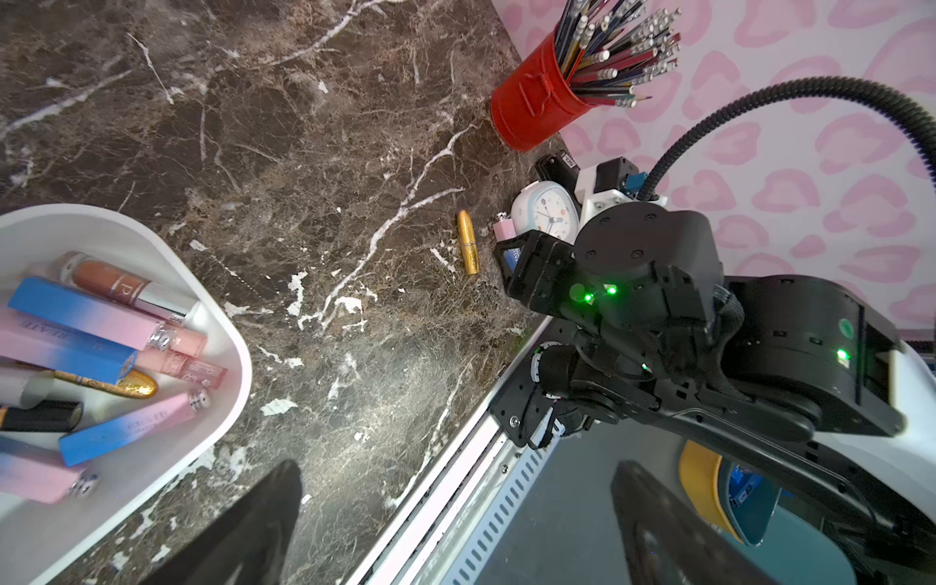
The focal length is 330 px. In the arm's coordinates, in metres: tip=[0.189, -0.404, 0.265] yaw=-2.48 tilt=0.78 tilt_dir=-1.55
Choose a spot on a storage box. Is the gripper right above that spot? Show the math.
Storage box: pixel (79, 222)
Where the gripper would land: (319, 380)
Error right in the image ≈ -0.151 m
Error up in the image ≈ 0.105 m
Image right, in the arm's axes = (cos(yaw), sin(yaw)) = (cos(-2.48), sin(-2.48)) = (-0.789, -0.614)
Image up, in the arm's axes = (-sin(yaw), cos(yaw)) = (0.614, -0.789)
Move = error right × image right + error up × image up = -0.151 × (-0.789, -0.614) + 0.105 × (0.614, -0.789) = (0.184, 0.010) m
Target = tip + move = (0.189, -0.404) + (0.184, 0.010) = (0.373, -0.394) m
Distance to move = √(0.184² + 0.010²) = 0.184 m
Lined up (within 0.02 m)? 0.184 ≥ 0.02, so no
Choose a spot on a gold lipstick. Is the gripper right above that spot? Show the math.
Gold lipstick: pixel (466, 230)
Where the gripper would land: (319, 380)
Error right in the image ≈ 0.154 m
Error up in the image ≈ 0.157 m
Image right, in the arm's axes = (cos(yaw), sin(yaw)) = (cos(-2.48), sin(-2.48)) = (-0.789, -0.614)
Image up, in the arm's axes = (-sin(yaw), cos(yaw)) = (0.614, -0.789)
Move = error right × image right + error up × image up = 0.154 × (-0.789, -0.614) + 0.157 × (0.614, -0.789) = (-0.025, -0.218) m
Target = tip + move = (0.189, -0.404) + (-0.025, -0.218) = (0.164, -0.622) m
Distance to move = √((-0.025)² + (-0.218)²) = 0.219 m
Lined up (within 0.02 m)? 0.219 ≥ 0.02, so no
